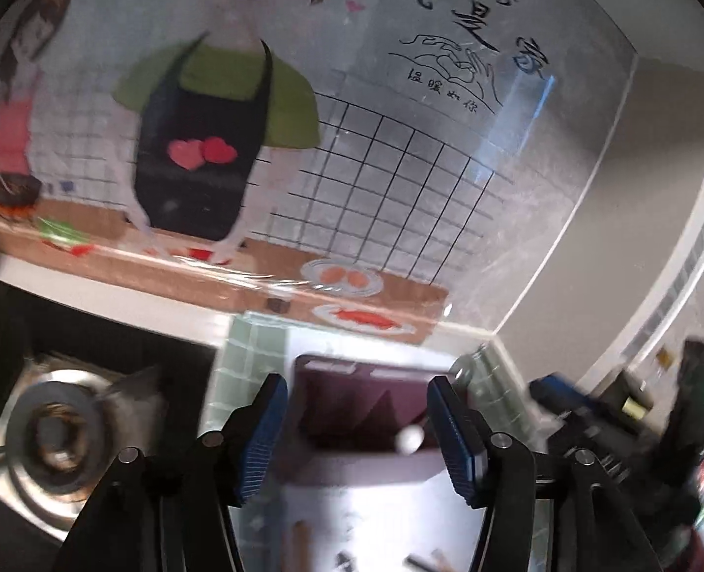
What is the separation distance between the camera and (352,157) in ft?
1.068

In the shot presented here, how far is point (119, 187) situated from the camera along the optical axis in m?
0.294

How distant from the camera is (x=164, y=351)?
12.18 inches

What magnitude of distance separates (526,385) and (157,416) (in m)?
0.521

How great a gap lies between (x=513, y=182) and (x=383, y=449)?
36.8 cm

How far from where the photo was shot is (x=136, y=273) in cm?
35.4

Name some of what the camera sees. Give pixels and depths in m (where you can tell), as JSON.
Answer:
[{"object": "white desk", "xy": [379, 500], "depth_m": 0.262}, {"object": "steel gas burner", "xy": [55, 435]}, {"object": "dark purple utensil box", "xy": [362, 406], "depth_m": 0.257}]

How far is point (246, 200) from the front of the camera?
13.34 inches

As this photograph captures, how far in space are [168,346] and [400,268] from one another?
326 millimetres

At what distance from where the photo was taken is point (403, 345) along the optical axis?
48.8 cm

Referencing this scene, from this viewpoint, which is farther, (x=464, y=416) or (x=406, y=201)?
(x=406, y=201)

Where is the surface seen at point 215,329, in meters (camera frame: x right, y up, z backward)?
(-0.184, -0.057, -0.374)

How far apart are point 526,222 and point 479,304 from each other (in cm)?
16.1

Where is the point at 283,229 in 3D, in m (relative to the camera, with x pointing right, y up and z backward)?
(-0.086, 0.071, -0.368)

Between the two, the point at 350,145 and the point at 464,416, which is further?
the point at 350,145

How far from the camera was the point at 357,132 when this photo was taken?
1.015ft

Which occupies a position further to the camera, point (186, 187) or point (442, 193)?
point (442, 193)

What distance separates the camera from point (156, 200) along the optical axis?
31.6cm
